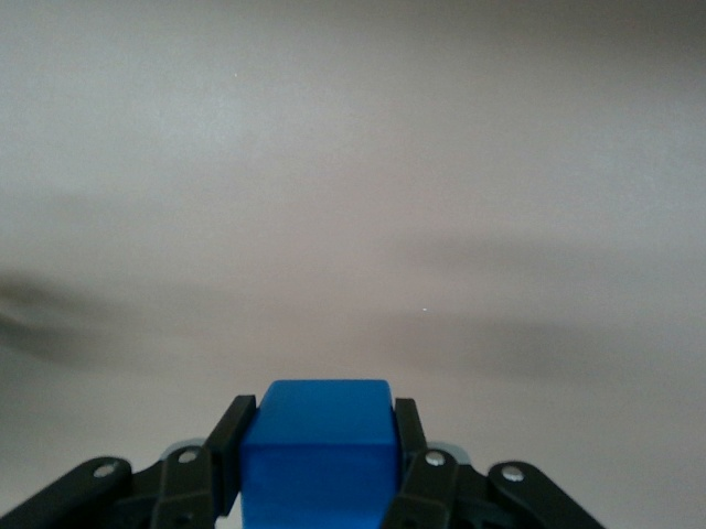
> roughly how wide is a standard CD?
A standard CD is 12 cm across.
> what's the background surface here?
plain, smooth light grey surface
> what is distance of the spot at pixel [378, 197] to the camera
414 millimeters
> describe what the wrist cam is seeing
A two-fingered black gripper has a blue block between its fingers at the bottom of the frame, in front of a plain pale grey surface with soft shadows.
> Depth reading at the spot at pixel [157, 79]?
403 millimeters
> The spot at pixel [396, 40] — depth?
383 millimeters
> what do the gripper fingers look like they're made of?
They look like black plastic or dark-coated metal, with silver screws or pins at the joints.
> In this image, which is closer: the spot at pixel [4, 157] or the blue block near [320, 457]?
The blue block near [320, 457]
